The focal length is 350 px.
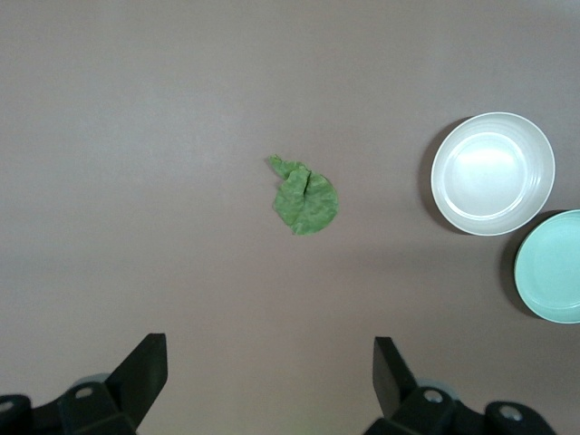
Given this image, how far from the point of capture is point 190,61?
55.9 cm

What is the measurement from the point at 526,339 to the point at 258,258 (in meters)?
0.505

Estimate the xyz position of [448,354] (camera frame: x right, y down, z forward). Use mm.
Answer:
(282, 243, 634)

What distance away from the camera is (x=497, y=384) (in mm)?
643

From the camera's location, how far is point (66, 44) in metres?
0.556

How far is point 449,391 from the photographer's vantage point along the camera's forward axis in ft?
2.117

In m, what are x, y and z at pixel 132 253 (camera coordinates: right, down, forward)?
(-0.279, 0.056, 0.610)

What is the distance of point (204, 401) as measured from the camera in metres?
0.653

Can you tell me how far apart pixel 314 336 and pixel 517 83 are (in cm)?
54.1

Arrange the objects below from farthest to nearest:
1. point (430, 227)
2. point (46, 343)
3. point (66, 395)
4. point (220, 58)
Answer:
1. point (46, 343)
2. point (430, 227)
3. point (220, 58)
4. point (66, 395)

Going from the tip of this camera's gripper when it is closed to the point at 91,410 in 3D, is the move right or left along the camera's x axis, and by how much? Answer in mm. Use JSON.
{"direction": "left", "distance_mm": 46}

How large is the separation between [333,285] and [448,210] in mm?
229

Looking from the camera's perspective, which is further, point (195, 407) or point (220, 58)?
point (195, 407)

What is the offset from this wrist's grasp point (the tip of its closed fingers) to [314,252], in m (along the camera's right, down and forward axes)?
(0.048, -0.009, 0.443)

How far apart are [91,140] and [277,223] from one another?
340 millimetres

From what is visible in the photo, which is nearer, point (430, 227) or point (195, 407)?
point (430, 227)

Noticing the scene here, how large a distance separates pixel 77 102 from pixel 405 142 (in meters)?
0.542

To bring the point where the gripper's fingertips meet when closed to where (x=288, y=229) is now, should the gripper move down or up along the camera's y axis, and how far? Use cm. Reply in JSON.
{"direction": "up", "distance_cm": 4.8}

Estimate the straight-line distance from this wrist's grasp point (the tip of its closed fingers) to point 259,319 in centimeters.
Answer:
47.9

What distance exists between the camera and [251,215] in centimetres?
59.8

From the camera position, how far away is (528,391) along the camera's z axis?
0.644 m

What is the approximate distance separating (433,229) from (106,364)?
2.092 feet

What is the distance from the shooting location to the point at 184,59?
559 millimetres

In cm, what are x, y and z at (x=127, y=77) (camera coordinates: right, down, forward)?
(-26.8, -23.3, 56.4)

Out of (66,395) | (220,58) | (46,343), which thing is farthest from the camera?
(46,343)

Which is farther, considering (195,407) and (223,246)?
(195,407)

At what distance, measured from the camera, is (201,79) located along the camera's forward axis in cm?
56.4
